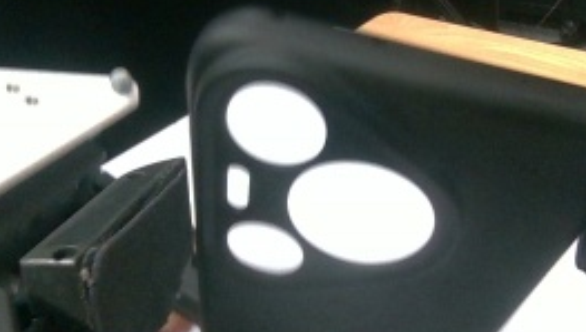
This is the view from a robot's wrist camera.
**Question:** How much distance separates the camera from the black phone case located at 388,250?
(1) 3.4 in (2) 0.7 in (3) 1.6 in (4) 0.3 in
**Answer:** (1) 3.4 in

**Question:** Please estimate how far the spot at pixel 460,163 lies from the black phone case located at 388,250. (Unit: inches)
**Answer:** 0.9 in

**Question:** how far is it the spot at pixel 547,27 to the spot at pixel 359,63
(1) 69.2 in (2) 41.2 in
**Answer:** (1) 69.2 in

**Question:** So how far away from us is the spot at pixel 359,63 in this picture?
(1) 1.8 in (2) 2.9 in
**Answer:** (2) 2.9 in

**Question:** How far back from the lens is the spot at pixel 460,163?
(1) 6.2 in (2) 3.0 in
**Answer:** (2) 3.0 in

